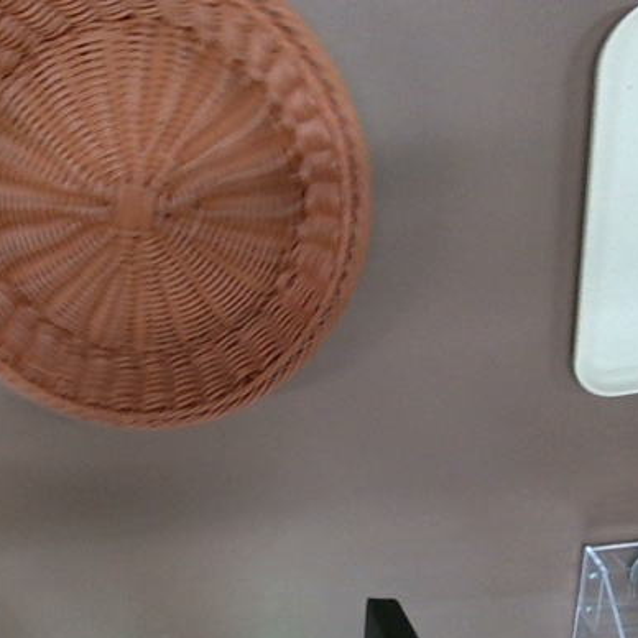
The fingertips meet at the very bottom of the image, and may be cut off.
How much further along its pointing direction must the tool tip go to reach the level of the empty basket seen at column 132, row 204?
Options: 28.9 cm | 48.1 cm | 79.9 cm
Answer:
28.9 cm
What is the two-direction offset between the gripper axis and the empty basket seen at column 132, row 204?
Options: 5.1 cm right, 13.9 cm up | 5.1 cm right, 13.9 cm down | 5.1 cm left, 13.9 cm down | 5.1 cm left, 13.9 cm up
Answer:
5.1 cm left, 13.9 cm up
